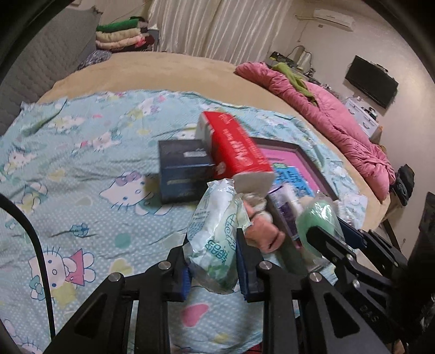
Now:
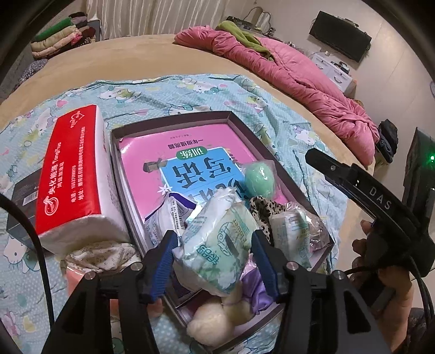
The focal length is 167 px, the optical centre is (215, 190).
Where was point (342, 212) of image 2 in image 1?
[361, 222]
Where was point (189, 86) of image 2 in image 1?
[264, 119]
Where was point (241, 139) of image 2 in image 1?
[303, 165]
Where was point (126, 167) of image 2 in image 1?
hidden
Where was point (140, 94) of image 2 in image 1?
[235, 116]
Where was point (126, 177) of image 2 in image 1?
hidden
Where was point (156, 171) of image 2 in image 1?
hidden
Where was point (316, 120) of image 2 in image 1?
[346, 160]
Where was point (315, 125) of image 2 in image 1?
[346, 164]
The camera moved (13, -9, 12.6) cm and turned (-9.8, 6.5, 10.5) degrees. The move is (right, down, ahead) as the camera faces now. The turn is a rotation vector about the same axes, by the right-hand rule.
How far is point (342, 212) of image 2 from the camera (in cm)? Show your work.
Match in image 1: (361, 222)
Lens distortion: too large to triangulate
Depth: about 27.2 cm
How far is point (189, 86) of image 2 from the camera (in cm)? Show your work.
Match in image 1: (264, 119)
Lens distortion: too large to triangulate
Depth: about 38.8 cm
